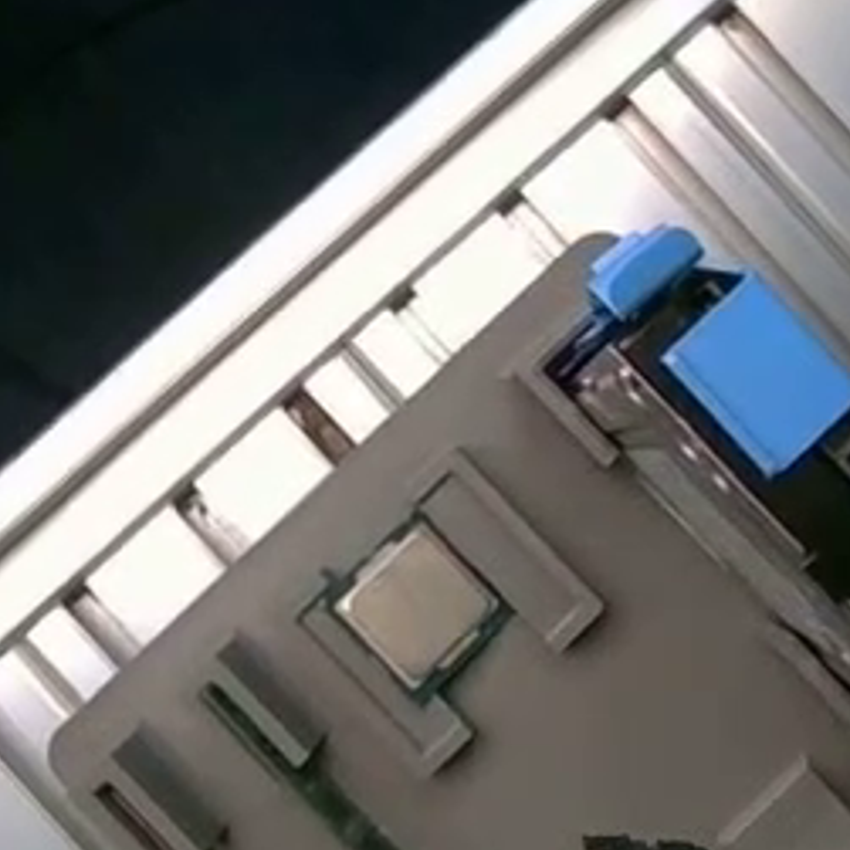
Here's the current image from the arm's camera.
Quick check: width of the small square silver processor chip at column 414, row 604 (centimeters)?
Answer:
3.4 cm.
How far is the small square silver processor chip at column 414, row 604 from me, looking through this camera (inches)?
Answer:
13.7 in.
